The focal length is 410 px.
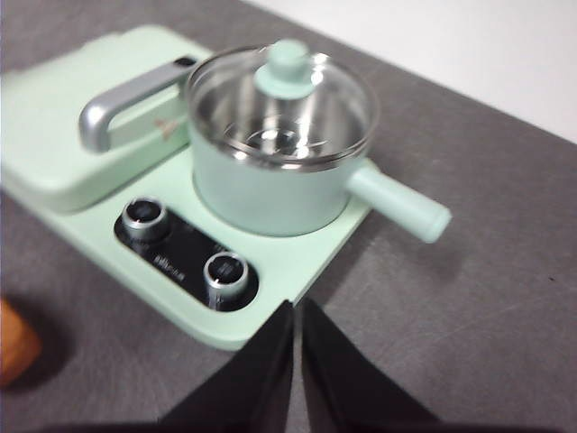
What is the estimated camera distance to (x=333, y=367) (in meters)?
0.082

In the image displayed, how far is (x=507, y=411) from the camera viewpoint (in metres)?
0.340

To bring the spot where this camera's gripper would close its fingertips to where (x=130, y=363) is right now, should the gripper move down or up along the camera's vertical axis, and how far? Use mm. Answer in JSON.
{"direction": "down", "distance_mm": 87}

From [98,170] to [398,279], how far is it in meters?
0.295

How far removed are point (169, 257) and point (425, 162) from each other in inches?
14.13

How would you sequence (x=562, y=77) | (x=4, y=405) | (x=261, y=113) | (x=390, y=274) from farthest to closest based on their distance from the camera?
(x=562, y=77)
(x=390, y=274)
(x=261, y=113)
(x=4, y=405)

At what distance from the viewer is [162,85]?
1.173 feet

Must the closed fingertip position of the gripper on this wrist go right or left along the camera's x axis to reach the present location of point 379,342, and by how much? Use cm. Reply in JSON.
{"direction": "right", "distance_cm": 7.3}

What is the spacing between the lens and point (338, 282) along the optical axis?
398mm

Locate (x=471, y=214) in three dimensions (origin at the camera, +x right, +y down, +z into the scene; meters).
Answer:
(0.208, -0.001, 0.485)

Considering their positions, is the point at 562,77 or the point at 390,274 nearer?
the point at 390,274

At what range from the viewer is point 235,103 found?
376 mm

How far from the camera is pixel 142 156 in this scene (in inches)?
14.40

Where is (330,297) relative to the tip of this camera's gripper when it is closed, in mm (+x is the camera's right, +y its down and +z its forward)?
(32, 48, 263)

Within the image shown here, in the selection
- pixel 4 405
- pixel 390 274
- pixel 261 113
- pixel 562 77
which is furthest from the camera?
pixel 562 77

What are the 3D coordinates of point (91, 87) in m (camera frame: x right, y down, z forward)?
(-0.198, -0.125, 0.397)

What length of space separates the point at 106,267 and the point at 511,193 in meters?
0.473

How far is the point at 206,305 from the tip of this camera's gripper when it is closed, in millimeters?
193

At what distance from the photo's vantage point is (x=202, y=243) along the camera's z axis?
1.101 feet

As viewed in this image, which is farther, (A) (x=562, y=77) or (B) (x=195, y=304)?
(A) (x=562, y=77)

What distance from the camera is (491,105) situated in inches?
25.77

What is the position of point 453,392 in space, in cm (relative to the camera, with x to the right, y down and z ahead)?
(13.2, 14.9, 34.3)

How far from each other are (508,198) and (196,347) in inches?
16.19

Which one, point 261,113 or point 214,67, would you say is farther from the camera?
point 261,113

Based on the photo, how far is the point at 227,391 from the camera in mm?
75

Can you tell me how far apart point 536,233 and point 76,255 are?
1.628ft

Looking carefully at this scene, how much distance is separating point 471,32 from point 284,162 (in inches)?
19.14
